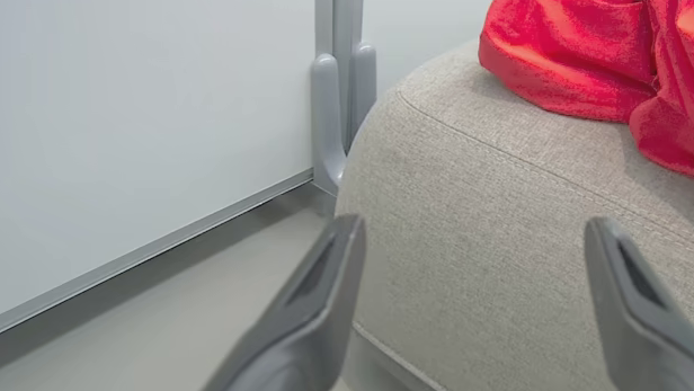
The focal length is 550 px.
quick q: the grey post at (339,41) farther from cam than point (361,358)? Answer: Yes
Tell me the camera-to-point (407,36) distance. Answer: Roughly 79.6 cm
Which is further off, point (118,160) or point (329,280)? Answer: Point (118,160)
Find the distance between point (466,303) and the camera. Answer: Roughly 37.6 cm
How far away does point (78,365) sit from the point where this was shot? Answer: Roughly 60.5 cm
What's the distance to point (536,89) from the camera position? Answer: Roughly 35.9 cm
